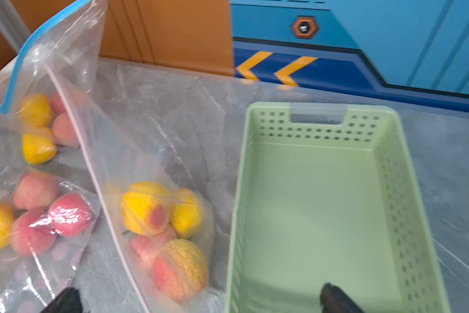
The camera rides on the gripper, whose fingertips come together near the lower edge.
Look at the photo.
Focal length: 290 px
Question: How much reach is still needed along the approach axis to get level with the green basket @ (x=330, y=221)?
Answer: 26.2 cm

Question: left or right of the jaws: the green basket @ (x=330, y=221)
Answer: right

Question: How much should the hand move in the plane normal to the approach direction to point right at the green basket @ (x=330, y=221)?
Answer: 18.2 cm right, 19.9 cm down

